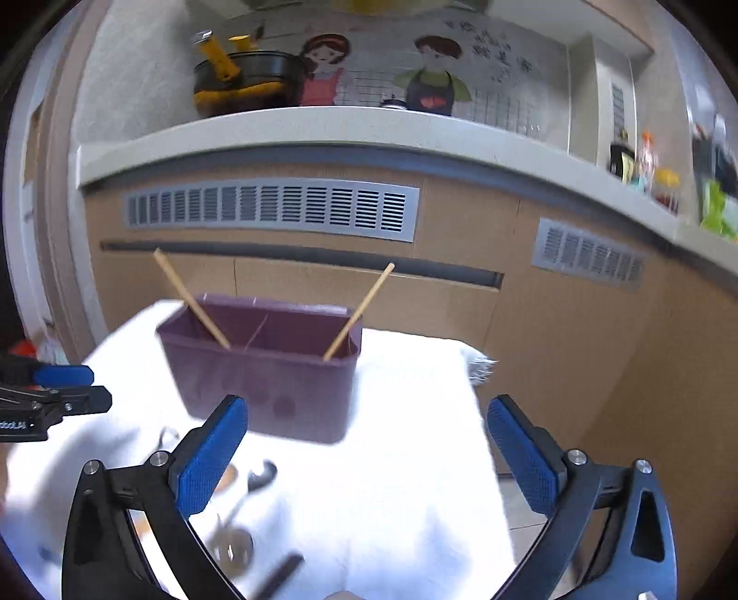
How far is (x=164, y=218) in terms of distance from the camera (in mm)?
410

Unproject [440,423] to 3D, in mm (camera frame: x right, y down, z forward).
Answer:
(80, 120, 287)

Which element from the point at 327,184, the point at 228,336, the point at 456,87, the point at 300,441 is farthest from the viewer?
the point at 456,87

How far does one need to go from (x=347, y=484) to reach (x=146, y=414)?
9.21 inches

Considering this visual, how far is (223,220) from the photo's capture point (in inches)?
16.03

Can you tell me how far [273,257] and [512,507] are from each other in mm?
894

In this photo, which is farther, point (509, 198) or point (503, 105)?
point (503, 105)

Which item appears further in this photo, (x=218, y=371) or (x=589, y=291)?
(x=589, y=291)

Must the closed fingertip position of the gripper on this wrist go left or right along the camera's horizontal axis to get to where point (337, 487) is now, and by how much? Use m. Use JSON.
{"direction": "left", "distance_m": 0.027}

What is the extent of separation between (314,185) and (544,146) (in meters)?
0.340

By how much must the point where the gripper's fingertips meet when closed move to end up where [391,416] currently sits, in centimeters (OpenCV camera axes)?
(2.5, 7.5, 16.5)

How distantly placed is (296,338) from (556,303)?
41.9cm

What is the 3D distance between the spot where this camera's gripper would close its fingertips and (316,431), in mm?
141

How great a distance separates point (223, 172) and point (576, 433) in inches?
37.87

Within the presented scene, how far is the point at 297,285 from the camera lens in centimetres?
44.7

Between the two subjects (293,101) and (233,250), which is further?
(293,101)

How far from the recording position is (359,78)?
2.333 feet

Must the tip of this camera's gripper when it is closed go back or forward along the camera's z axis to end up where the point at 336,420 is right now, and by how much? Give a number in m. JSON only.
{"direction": "forward", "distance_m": 0.107}

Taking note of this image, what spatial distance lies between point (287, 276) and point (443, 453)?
0.343 meters

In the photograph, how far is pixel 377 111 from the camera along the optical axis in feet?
0.987

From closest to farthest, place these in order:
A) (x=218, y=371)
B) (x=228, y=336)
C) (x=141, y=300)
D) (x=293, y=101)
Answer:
(x=218, y=371)
(x=228, y=336)
(x=141, y=300)
(x=293, y=101)

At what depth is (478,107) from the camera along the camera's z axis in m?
0.714

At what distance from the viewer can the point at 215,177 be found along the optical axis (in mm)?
376

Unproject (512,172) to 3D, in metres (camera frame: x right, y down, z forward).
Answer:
(0.208, -0.202, 0.334)

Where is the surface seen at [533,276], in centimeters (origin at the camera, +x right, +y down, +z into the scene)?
(26.7, -5.9, 39.8)

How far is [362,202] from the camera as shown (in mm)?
381

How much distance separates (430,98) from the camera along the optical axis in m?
0.722
